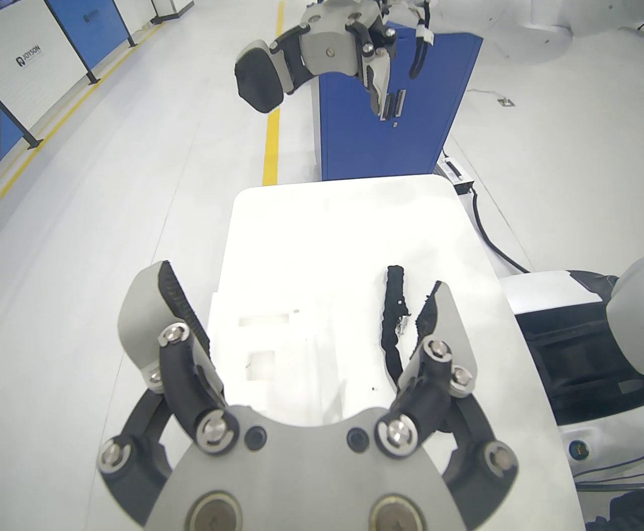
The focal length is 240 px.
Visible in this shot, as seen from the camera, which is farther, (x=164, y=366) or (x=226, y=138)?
(x=226, y=138)

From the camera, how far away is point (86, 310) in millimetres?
1216

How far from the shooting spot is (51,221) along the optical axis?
1593 mm

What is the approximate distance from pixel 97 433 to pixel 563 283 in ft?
6.039

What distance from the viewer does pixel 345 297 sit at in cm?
50.0

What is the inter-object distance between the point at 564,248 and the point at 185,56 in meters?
4.291

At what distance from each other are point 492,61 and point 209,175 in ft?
10.338

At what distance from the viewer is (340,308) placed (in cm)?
48.7

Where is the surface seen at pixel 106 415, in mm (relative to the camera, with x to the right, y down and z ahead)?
(-856, 619, 960)

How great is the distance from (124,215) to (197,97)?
1536mm

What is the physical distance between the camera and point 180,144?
1.893 metres

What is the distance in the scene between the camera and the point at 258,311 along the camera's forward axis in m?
0.468

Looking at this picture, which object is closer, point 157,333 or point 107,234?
point 157,333

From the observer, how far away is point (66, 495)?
81.1 cm

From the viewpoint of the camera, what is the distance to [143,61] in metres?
3.021

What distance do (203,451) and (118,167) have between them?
2454 millimetres

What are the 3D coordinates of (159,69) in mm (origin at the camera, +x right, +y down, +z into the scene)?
(-1844, -2491, 2794)

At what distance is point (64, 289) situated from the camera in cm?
129.4

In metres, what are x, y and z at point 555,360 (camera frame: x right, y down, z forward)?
(0.742, 0.271, 0.667)

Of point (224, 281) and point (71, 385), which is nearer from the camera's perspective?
point (224, 281)

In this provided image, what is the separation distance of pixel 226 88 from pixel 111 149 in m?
1.220

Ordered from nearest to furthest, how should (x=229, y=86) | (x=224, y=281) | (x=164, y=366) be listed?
(x=164, y=366) < (x=224, y=281) < (x=229, y=86)

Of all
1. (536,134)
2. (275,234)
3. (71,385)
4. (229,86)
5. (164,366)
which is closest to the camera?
(164,366)
